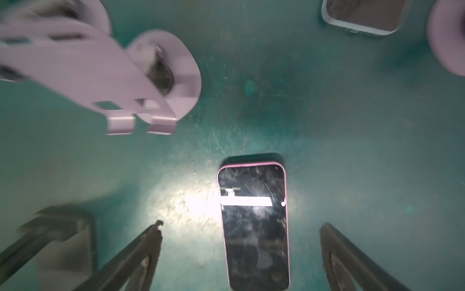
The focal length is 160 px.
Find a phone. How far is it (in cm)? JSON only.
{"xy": [251, 183], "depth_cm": 17.4}
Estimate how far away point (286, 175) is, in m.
0.18
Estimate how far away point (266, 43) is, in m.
0.16
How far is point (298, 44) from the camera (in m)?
0.16
